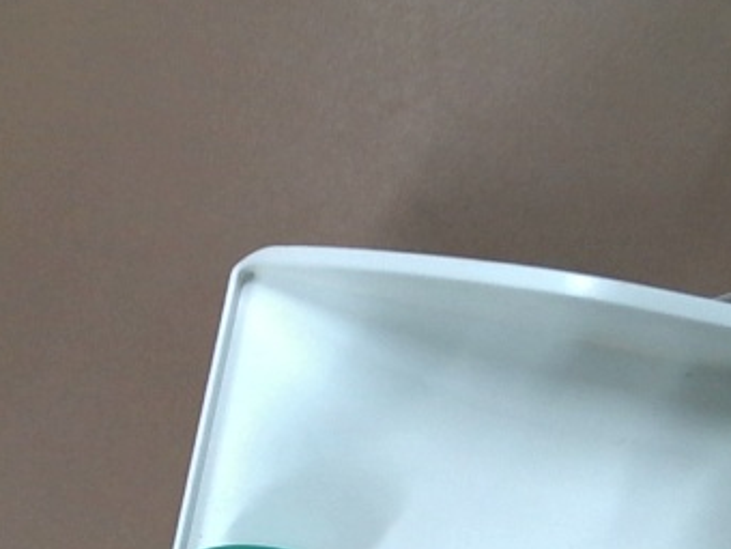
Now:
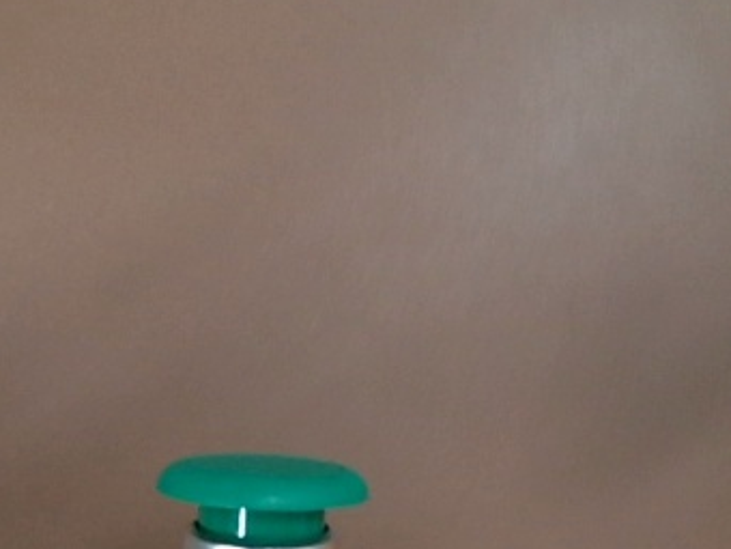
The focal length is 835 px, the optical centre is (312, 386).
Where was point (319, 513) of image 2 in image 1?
moved
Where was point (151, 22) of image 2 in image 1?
out of view
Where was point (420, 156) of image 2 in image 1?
out of view
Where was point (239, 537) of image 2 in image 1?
moved
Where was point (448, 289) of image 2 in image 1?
out of view
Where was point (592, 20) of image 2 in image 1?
out of view
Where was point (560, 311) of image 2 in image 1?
out of view
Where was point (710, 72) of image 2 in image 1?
out of view
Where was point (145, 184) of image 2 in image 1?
out of view
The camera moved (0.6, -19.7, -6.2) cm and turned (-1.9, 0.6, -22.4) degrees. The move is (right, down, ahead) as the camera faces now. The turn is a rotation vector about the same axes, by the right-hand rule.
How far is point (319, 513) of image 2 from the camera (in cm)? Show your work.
Match in image 1: it moved, so can't triangulate
Depth by eye ~ 14.9 cm
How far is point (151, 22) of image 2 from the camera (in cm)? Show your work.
Match in image 1: out of view, so can't triangulate
Depth by eye ~ 36.4 cm
